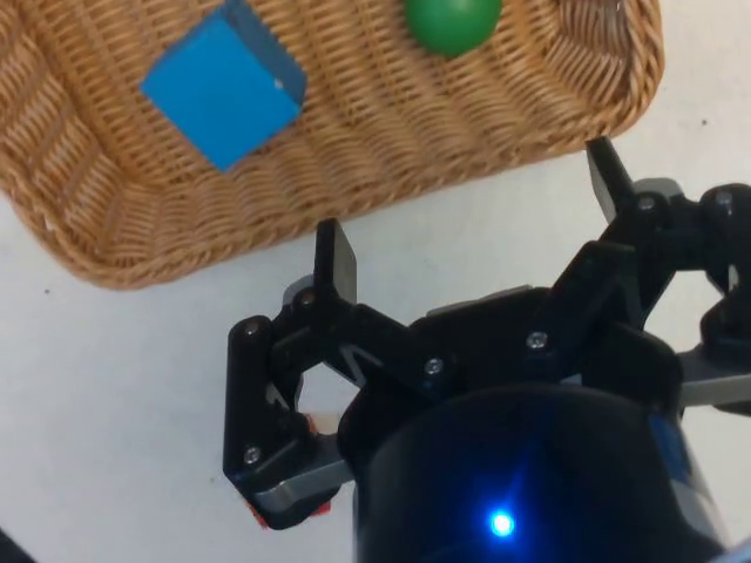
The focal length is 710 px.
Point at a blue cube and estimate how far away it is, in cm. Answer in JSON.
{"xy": [228, 85], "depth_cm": 30.1}
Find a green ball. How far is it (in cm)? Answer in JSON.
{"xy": [450, 28], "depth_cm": 31.7}
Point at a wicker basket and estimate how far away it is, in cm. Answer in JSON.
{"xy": [400, 122], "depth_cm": 35.7}
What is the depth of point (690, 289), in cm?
44.3
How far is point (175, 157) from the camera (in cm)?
37.6
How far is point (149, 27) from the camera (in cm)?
34.2
